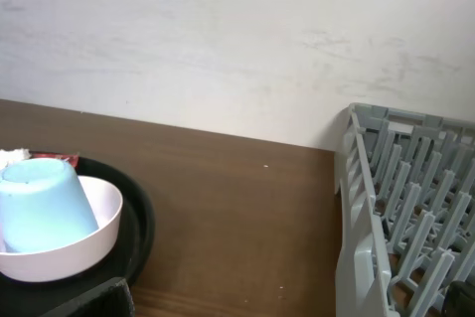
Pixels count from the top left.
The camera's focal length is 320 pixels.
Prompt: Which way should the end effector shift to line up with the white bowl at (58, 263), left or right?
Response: left

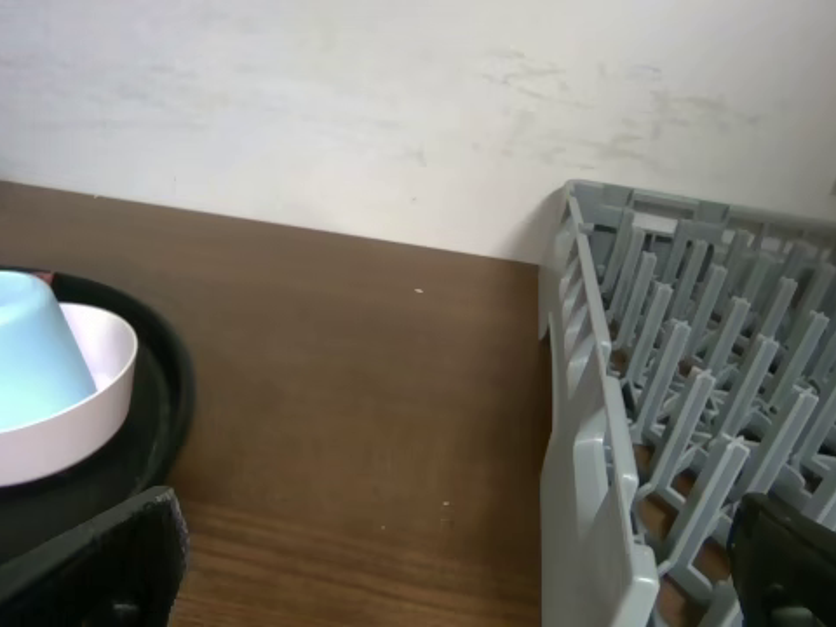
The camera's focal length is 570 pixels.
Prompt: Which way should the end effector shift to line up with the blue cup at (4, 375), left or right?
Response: left

